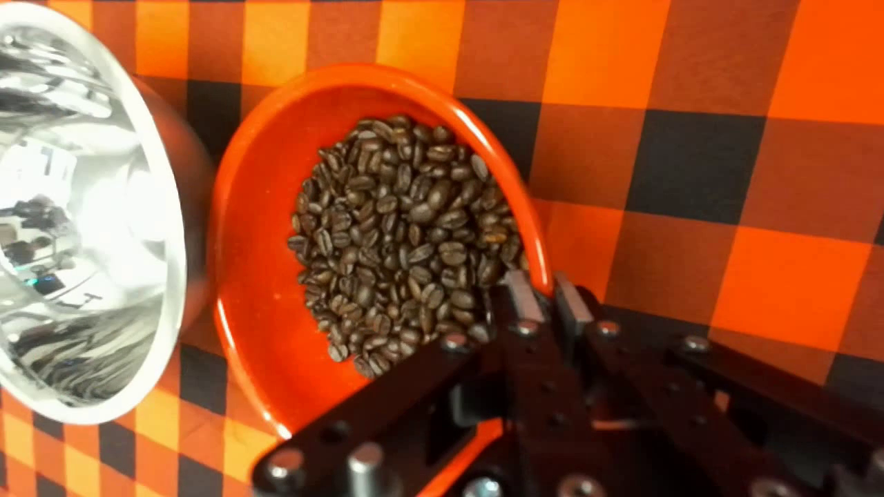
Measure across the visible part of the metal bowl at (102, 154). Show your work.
Actual size ≈ 17.5 cm
Edge pixels: (107, 50), (107, 420)
Size in the image = 420 - 50 = 370 px
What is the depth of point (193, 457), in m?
0.348
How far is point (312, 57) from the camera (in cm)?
26.2
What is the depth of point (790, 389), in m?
0.107
